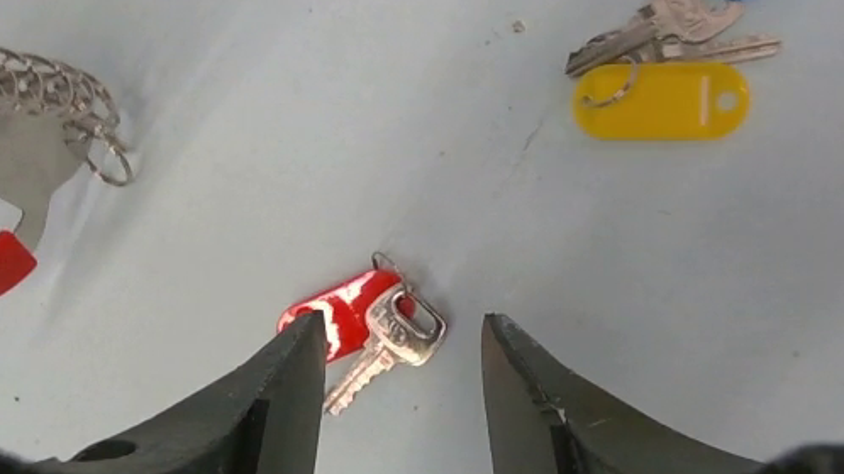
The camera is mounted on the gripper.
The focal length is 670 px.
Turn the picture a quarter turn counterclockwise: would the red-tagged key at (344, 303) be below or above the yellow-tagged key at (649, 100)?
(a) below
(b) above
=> (a)
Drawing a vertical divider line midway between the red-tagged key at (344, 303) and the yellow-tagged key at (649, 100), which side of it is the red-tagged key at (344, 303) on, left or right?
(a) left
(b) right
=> (a)
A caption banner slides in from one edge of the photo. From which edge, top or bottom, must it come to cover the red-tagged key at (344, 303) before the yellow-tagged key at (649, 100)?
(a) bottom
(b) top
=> (a)
